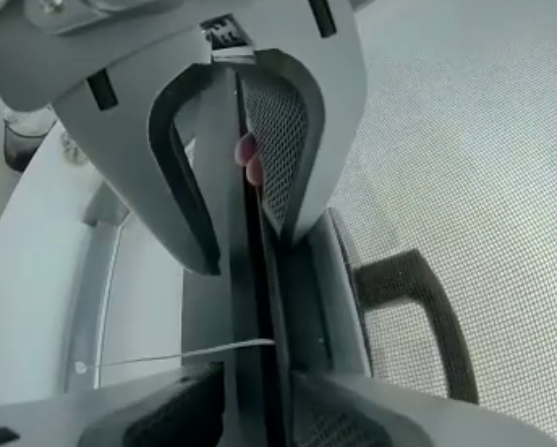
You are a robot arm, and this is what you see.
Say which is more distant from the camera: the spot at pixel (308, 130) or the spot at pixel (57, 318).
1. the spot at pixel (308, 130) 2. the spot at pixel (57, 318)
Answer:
2
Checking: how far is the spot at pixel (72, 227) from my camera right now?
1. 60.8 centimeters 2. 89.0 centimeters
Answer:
1
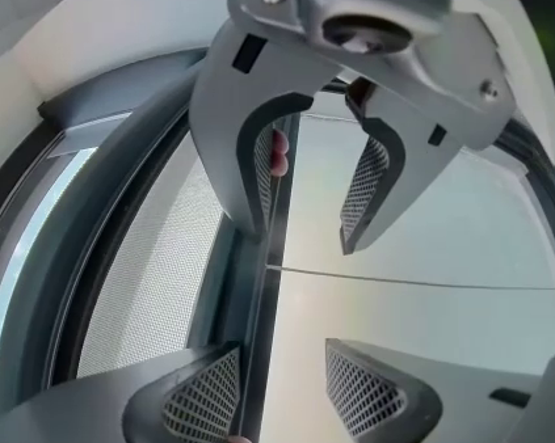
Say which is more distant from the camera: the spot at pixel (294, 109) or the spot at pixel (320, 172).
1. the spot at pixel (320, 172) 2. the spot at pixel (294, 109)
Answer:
1
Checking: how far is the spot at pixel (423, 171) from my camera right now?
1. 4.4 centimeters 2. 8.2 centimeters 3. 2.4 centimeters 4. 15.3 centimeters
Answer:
2
